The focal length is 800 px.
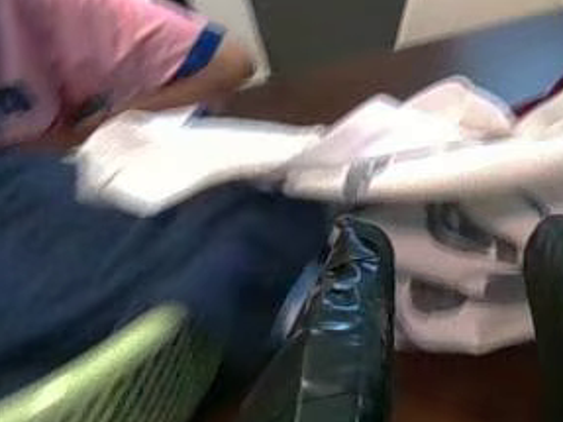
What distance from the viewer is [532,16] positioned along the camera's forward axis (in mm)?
849

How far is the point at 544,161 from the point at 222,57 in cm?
75.0

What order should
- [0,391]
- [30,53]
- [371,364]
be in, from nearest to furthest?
[371,364] < [0,391] < [30,53]

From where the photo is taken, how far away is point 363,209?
369 millimetres

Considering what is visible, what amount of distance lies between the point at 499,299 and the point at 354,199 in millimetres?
86

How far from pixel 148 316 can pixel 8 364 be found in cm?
6.6

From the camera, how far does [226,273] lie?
33.8 cm

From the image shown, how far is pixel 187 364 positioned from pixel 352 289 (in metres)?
0.278

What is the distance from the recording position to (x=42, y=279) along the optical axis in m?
0.375

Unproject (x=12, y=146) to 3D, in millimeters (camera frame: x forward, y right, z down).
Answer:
(1027, -330, -82)

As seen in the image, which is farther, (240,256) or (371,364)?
(240,256)

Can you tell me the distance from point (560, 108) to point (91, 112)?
82.3 centimetres

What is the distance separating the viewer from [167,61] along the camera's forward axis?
3.249 ft

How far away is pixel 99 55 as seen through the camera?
992 mm

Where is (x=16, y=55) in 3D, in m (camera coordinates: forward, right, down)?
(1.005, -0.321, -0.191)

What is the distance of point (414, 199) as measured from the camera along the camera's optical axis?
343 millimetres

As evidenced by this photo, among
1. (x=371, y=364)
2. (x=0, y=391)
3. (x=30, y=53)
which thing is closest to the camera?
(x=371, y=364)

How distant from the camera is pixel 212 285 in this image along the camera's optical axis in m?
0.332

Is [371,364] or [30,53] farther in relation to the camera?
[30,53]

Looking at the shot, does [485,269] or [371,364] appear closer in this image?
[371,364]

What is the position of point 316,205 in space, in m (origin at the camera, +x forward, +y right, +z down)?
(0.377, 0.018, -0.003)

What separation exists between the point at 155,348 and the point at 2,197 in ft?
0.603

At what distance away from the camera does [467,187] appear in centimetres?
32.9
